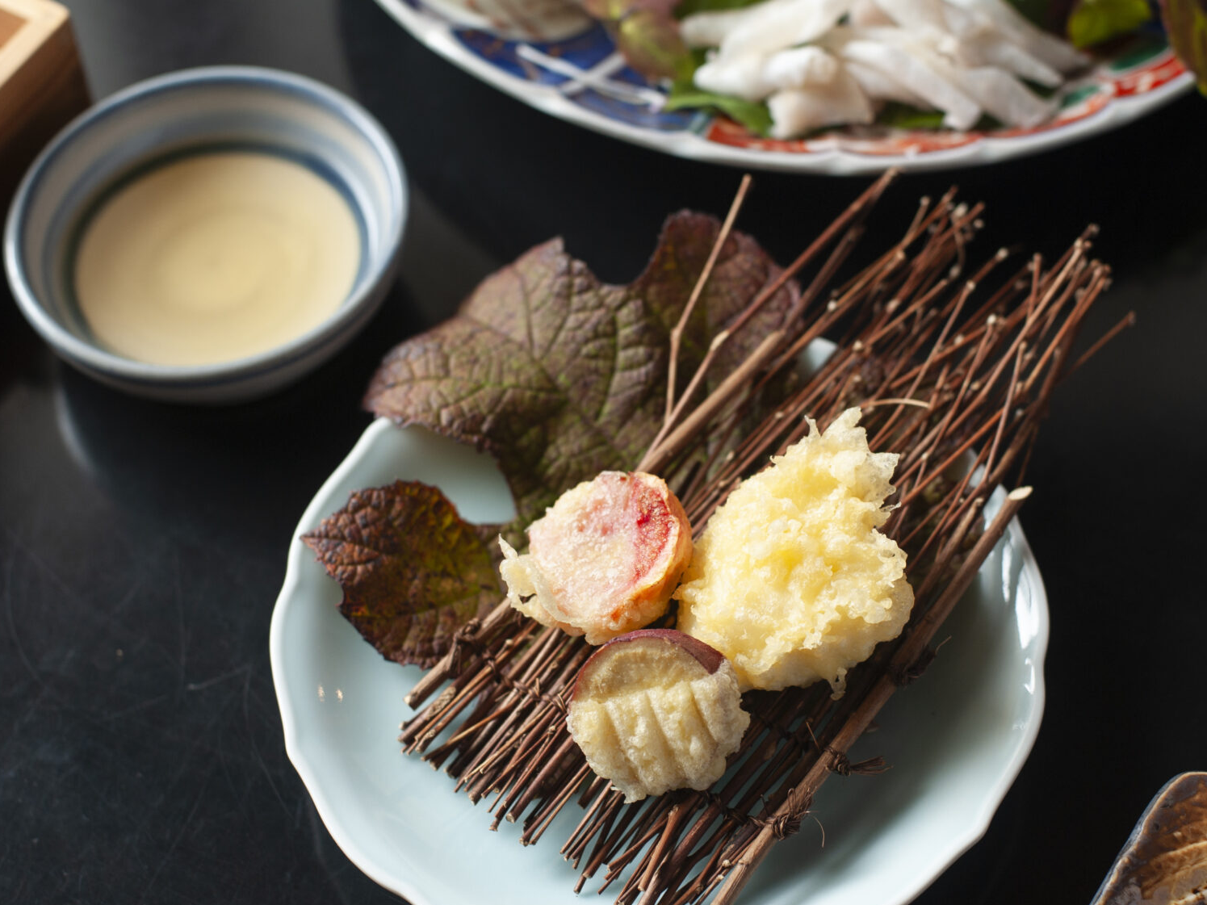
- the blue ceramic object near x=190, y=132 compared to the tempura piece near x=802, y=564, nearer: the tempura piece
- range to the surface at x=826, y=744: 323 mm
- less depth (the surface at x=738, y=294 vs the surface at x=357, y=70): the surface at x=738, y=294
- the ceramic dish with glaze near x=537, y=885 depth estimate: 328 mm
